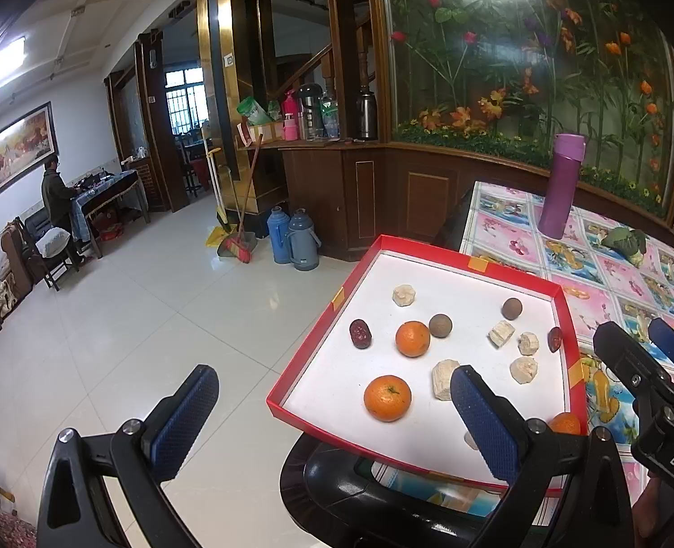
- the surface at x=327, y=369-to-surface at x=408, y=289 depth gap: 0.2 ft
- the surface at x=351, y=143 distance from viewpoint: 4.6 ft
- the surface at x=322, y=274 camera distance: 5.6 ft
